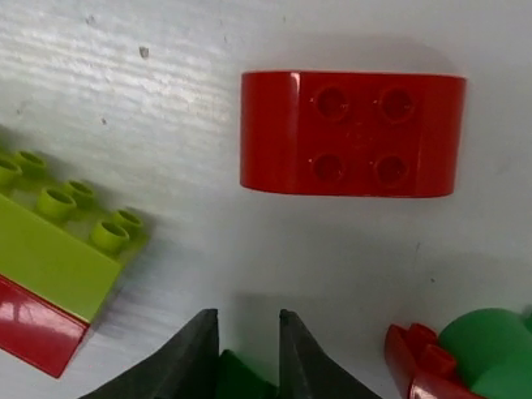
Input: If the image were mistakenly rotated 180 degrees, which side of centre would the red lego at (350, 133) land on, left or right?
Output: left
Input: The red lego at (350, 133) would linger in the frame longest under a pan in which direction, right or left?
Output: right
